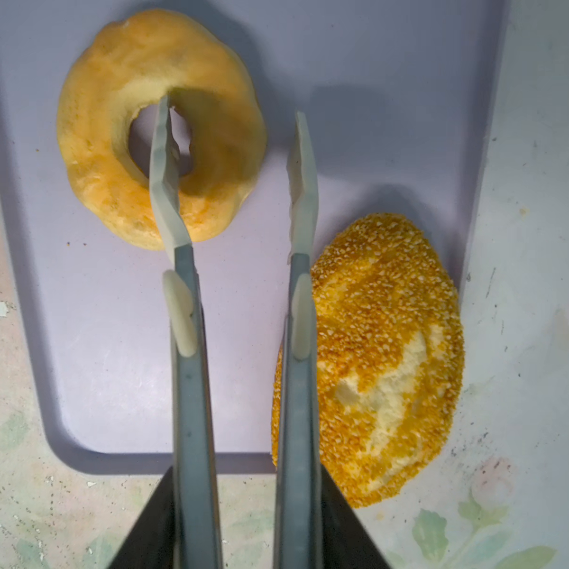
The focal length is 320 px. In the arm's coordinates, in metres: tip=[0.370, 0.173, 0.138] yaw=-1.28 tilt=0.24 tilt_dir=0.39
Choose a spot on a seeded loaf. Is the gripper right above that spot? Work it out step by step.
Seeded loaf: pixel (384, 345)
Going straight down, the gripper lands at: (242, 336)
Error right in the image: about 0.068 m
Error up in the image: about 0.016 m, after correcting for the viewing angle (in raw pixels, the point is below the landing spot)
Image right, in the arm's axes = (cos(yaw), sin(yaw)) = (cos(-1.28), sin(-1.28)) = (0.287, -0.958)
Image up, in the arm's axes = (-sin(yaw), cos(yaw)) = (0.958, 0.287)
Move = error right * image right + error up * image up = 0.068 * (0.287, -0.958) + 0.016 * (0.958, 0.287) = (0.035, -0.061) m
Target = tip + move = (0.370, 0.173) + (0.035, -0.061) = (0.405, 0.112) m
Distance to move = sqrt(0.035^2 + (-0.061)^2) = 0.070 m
Lined up (within 0.02 m)? 0.070 >= 0.02, so no
